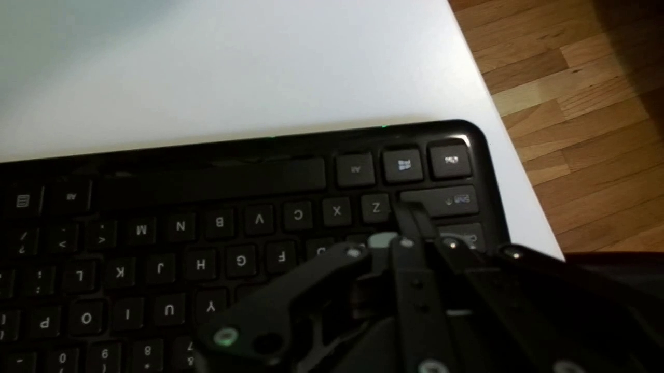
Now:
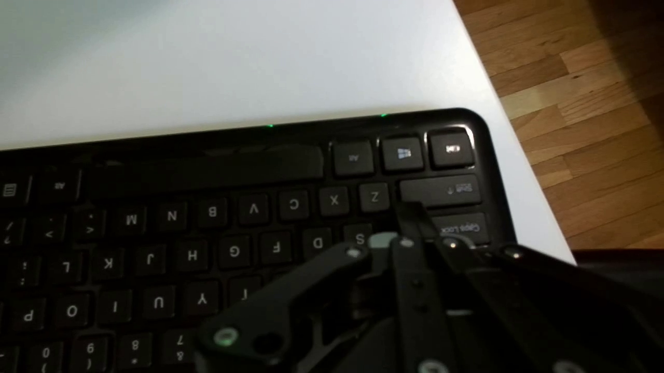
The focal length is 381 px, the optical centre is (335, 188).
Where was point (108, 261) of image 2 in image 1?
[119, 270]
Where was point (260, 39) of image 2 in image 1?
[263, 49]
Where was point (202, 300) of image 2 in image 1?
[211, 308]
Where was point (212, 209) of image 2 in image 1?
[219, 219]
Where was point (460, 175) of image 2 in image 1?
[458, 186]
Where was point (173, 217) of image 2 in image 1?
[182, 228]
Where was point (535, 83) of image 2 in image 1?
[535, 77]
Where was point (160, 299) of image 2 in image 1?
[170, 307]
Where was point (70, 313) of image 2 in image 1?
[85, 320]
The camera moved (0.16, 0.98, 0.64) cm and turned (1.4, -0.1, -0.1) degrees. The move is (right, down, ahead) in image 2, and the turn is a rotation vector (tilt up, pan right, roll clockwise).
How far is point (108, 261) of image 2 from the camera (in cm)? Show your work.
Match in image 1: (119, 270)
Lens distortion: small
Without the rotation = (119, 270) rotated by (-1.4, 0.1, 0.1) degrees = (119, 279)
Disparity in y = 279 - 261 = 18 px
Pixels from centre = 279 - 188 = 91 px
Depth = (focal length · move down - pixels from centre · move ahead) / disparity = (381 · 0.98 - 91 · 0.64) / 18 = (373.38 - 58.24) / 18 = 315.14 / 18 = 17.5 cm
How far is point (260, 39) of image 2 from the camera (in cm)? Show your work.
Match in image 1: (263, 49)
Lens distortion: small
Without the rotation = (263, 49) rotated by (-1.4, 0.1, 0.1) degrees = (265, 59)
Disparity in y = 59 - 39 = 20 px
Pixels from centre = 59 - 188 = -129 px
Depth = (focal length · move down - pixels from centre · move ahead) / disparity = (381 · 0.98 - (-129) · 0.64) / 20 = (373.38 - (-82.56)) / 20 = 455.94 / 20 = 22.8 cm
